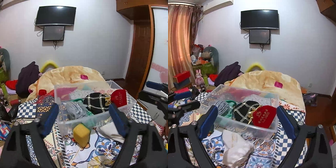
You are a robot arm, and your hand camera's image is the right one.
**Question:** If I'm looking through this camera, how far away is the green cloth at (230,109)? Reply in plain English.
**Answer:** Maybe 0.3 metres.

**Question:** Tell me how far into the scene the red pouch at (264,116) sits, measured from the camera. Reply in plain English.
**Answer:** Approximately 0.2 metres.

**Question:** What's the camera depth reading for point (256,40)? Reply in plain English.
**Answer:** The depth is 1.3 metres.

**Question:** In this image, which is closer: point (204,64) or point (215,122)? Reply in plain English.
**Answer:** That's point (215,122).

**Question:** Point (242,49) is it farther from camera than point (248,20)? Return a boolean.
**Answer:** true

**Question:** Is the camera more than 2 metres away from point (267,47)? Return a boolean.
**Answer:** false

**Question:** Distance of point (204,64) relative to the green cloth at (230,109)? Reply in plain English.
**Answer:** Close to 1.5 metres.

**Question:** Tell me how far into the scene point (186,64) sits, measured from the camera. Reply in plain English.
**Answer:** 1.3 metres or so.

